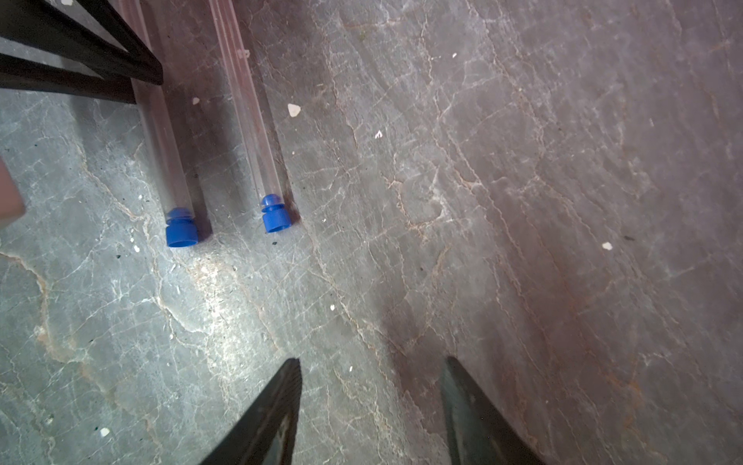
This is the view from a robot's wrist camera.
1. How far are the tips of the gripper jaws from the blue stopper at (277, 220)?
A: 2 in
B: 4 in
C: 3 in
D: 6 in
B: 4 in
